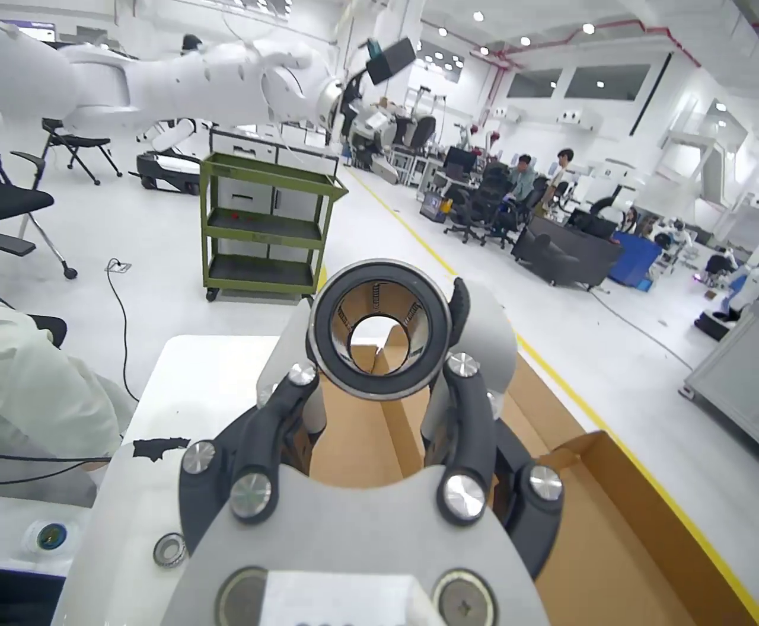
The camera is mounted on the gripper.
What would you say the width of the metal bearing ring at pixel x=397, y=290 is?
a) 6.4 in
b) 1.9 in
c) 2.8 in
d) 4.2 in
b
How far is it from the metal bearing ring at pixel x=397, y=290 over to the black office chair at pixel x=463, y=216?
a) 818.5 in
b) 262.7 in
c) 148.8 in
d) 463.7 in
c
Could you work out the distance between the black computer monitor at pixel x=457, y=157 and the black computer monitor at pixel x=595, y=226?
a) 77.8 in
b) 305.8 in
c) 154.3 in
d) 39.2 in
a
